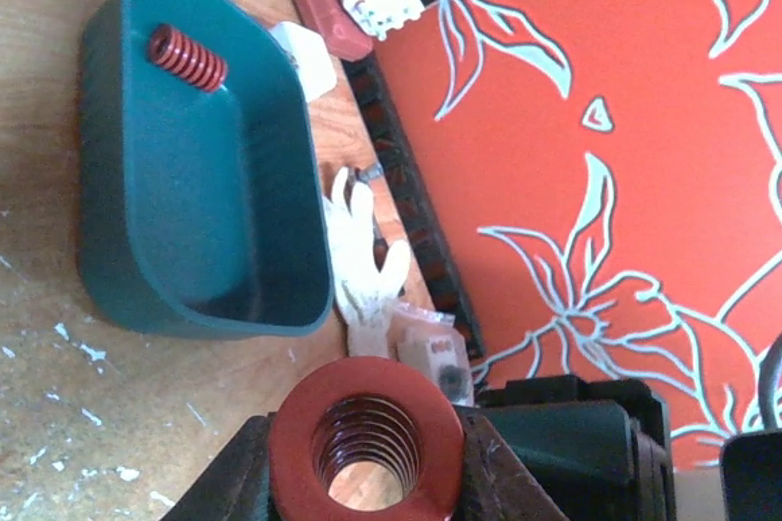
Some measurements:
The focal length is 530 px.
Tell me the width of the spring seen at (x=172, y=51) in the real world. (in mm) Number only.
28
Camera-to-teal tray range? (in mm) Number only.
373
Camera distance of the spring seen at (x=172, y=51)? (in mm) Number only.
370
